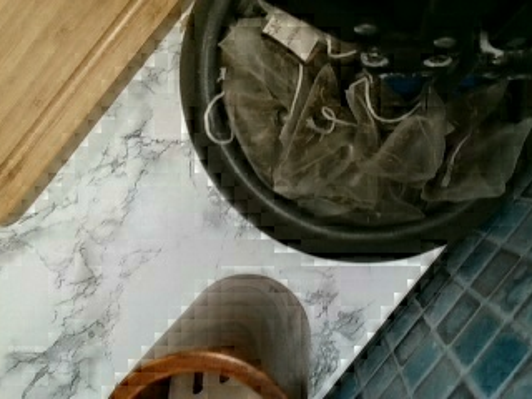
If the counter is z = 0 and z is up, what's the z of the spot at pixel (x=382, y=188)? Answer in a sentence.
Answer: Measured up from the counter, the spot at pixel (x=382, y=188) is at 5.6 inches.
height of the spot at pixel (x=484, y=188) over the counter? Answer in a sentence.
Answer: Measured up from the counter, the spot at pixel (x=484, y=188) is at 6.3 inches.
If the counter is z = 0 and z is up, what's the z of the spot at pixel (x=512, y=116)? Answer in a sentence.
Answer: The spot at pixel (x=512, y=116) is 5.6 inches above the counter.
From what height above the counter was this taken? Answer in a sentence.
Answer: The camera is 13.9 inches above the counter.
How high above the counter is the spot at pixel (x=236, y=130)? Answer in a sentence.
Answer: Relative to the counter, the height of the spot at pixel (x=236, y=130) is 5.7 inches.
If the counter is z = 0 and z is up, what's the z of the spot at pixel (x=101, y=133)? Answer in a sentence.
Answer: Relative to the counter, the height of the spot at pixel (x=101, y=133) is 0.0 inches.
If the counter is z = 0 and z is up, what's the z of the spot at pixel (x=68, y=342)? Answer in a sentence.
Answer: Relative to the counter, the height of the spot at pixel (x=68, y=342) is 0.0 inches.
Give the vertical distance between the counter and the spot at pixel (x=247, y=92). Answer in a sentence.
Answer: The spot at pixel (x=247, y=92) is 5.7 inches above the counter.
